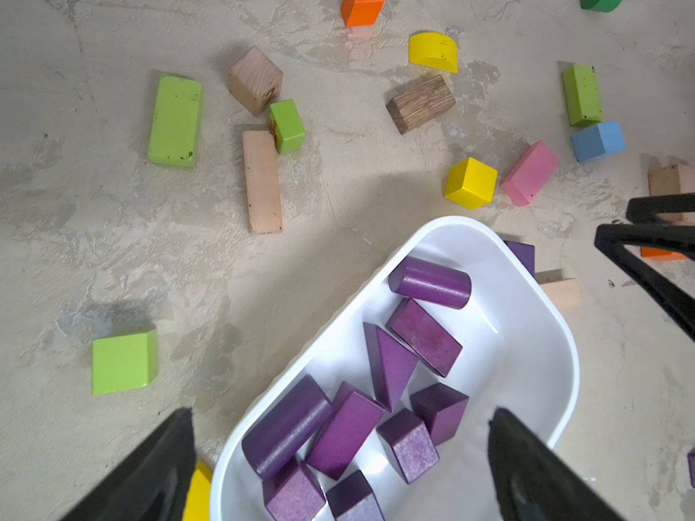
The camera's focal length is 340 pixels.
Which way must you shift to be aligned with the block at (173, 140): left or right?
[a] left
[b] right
a
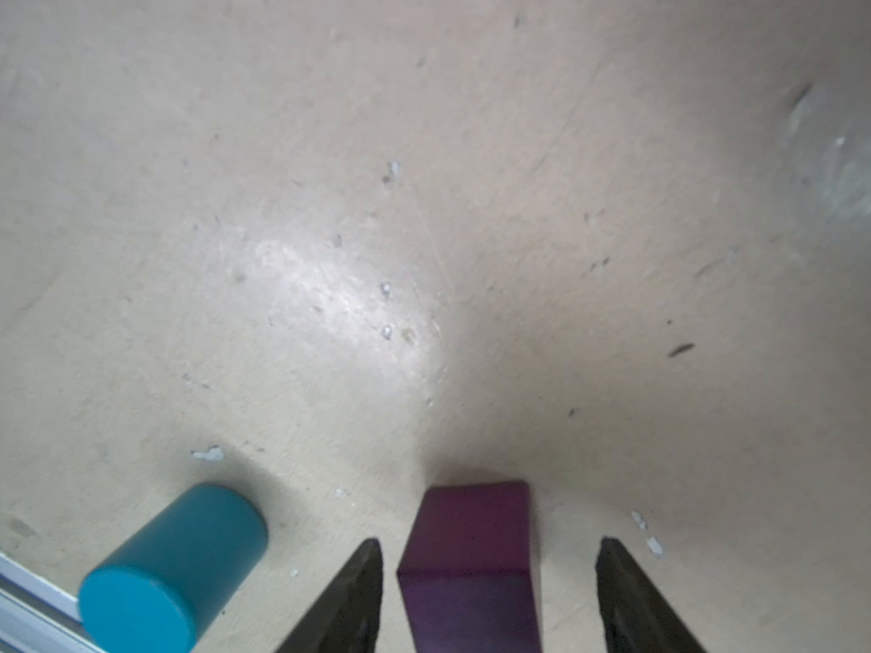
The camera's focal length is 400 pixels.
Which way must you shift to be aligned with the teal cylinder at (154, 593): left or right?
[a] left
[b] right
a
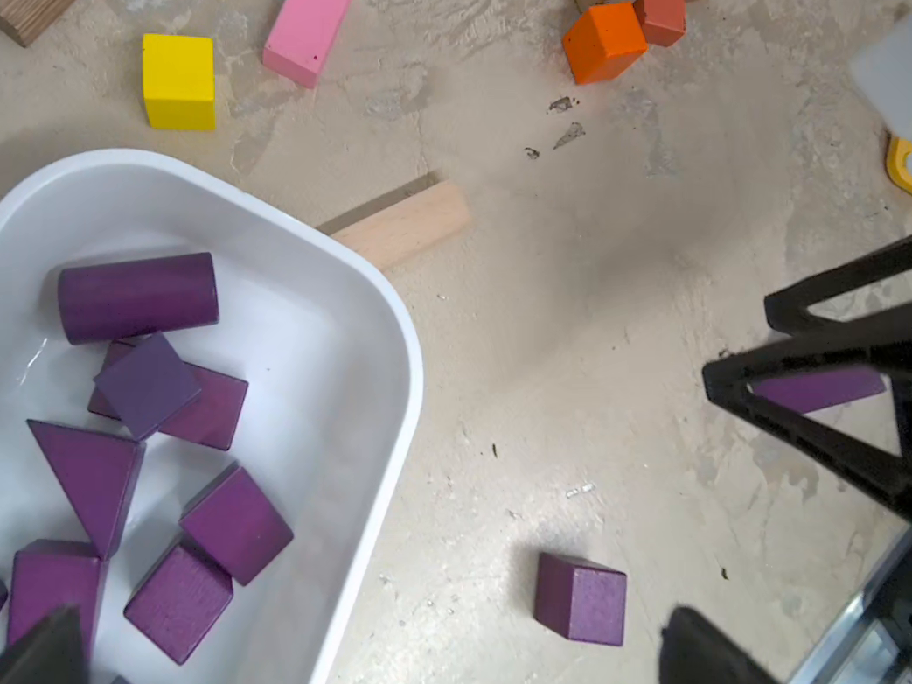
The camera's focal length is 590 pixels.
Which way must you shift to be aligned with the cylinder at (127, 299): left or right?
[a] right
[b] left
b
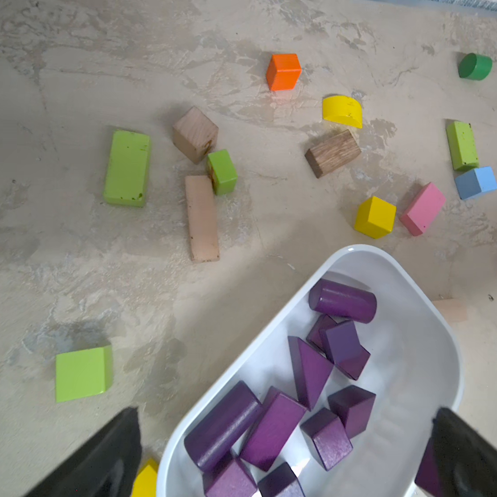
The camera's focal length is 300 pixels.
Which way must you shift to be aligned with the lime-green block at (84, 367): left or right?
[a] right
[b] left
b
